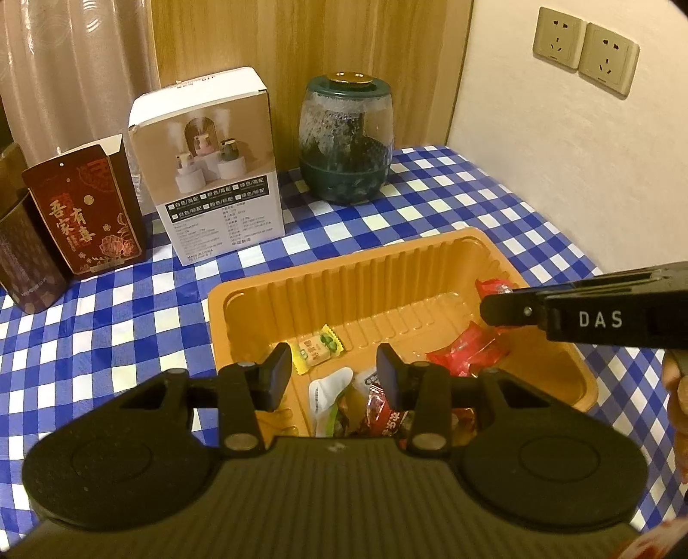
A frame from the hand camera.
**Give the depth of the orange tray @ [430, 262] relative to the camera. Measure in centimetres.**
Close to 30.2 cm.

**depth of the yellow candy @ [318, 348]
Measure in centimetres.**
Looks like 27.9 cm.

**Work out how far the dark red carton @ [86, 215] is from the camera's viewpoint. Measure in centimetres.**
26.8 cm, roughly.

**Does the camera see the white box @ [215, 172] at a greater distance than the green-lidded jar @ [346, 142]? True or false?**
False

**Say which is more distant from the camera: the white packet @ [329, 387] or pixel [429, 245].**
Pixel [429, 245], by depth.

